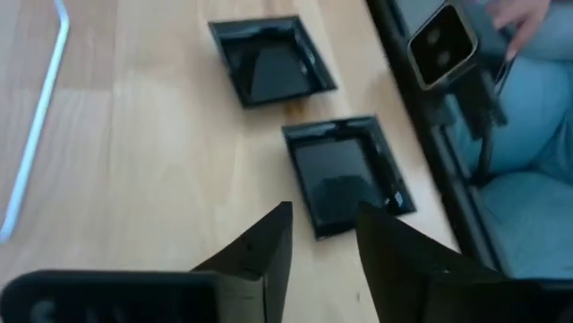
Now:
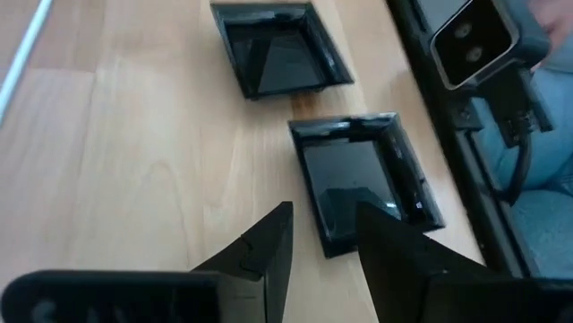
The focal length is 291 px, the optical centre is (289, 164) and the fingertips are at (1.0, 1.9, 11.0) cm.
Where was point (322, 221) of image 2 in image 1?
[313, 210]
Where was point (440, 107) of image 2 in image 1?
[417, 104]
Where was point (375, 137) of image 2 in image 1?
[358, 135]
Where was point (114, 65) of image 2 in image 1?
[128, 83]
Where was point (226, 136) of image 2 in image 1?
[229, 141]
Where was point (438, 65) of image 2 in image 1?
[414, 67]
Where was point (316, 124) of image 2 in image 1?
[306, 127]
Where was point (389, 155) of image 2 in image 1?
[371, 150]
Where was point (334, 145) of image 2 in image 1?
[322, 145]
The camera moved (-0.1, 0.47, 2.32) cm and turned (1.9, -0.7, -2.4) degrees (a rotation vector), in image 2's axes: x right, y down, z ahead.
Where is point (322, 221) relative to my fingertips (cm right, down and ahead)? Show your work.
Match in image 1: (313, 210)
Lens distortion: small
With the camera's turn undone = (313, 210) rotated by (-1.9, 0.7, 2.4) degrees = (315, 221)
Parallax in x = 315 - 322 = -7 px, too small to triangulate
Estimated depth ~ 12.4 cm
Right of the camera = (x - centre x) * depth / focal length = (322 - 289) * 12.4 / 291 = 1.4 cm
Down from the camera = (y - centre y) * depth / focal length = (221 - 164) * 12.4 / 291 = 2.4 cm
From the fingertips = (right, down, depth) - fingertips = (1.4, 2.4, 12.4) - (1.0, 1.9, 11.0) = (0.4, 0.5, 1.4) cm
Between the fingers? maybe
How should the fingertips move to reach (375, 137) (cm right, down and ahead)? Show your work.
Match in image 1: (358, 135)
Lens distortion: small, but the point shifts too little to triangulate reliably
Estimated depth ~ 15.5 cm
Right of the camera = (x - centre x) * depth / focal length = (375 - 289) * 15.5 / 291 = 4.6 cm
Down from the camera = (y - centre y) * depth / focal length = (137 - 164) * 15.5 / 291 = -1.4 cm
From the fingertips = (right, down, depth) - fingertips = (4.6, -1.4, 15.5) - (1.0, 1.9, 11.0) = (3.6, -3.3, 4.5) cm
Between the fingers? no
